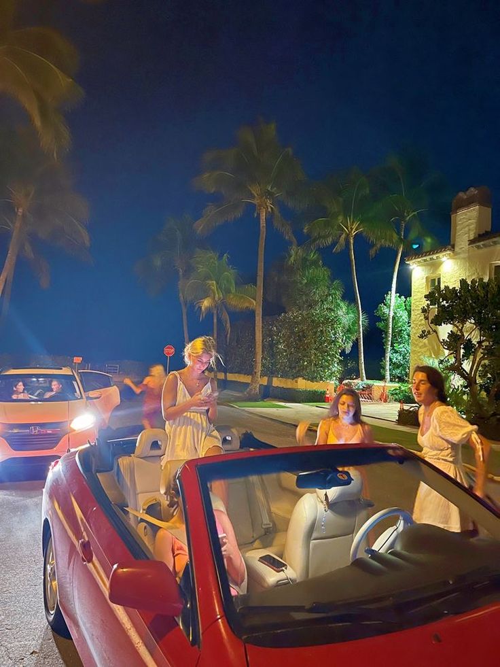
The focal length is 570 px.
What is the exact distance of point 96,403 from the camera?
34.9ft

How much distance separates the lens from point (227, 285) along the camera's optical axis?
35.6 meters

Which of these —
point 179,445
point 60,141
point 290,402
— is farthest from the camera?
point 290,402

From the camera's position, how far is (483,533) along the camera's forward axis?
258 centimetres

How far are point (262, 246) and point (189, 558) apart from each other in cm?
2746

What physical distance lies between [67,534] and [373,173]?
29.5 m

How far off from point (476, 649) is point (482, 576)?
1.41 ft

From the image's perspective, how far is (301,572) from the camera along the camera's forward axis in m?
2.62

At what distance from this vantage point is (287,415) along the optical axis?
2020 centimetres

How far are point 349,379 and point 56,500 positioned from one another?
27.8 metres

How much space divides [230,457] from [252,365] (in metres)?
34.4

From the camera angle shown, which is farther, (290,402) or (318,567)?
(290,402)

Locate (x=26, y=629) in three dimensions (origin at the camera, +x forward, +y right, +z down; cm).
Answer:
(360, -141, 187)

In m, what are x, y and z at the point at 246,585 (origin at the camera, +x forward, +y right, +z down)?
(2.45, -0.02, 1.08)

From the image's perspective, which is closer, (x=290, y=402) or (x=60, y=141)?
(x=60, y=141)

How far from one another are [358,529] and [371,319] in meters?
53.5

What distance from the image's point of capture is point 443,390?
13.8 feet

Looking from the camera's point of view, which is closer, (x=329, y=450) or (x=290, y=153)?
(x=329, y=450)

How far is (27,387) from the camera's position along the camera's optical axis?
1011 cm

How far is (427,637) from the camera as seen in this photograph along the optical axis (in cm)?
176

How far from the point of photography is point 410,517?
3.00m

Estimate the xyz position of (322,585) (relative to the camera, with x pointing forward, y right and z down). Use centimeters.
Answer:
(211, 27, 93)

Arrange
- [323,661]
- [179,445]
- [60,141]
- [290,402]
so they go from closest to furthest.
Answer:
1. [323,661]
2. [179,445]
3. [60,141]
4. [290,402]
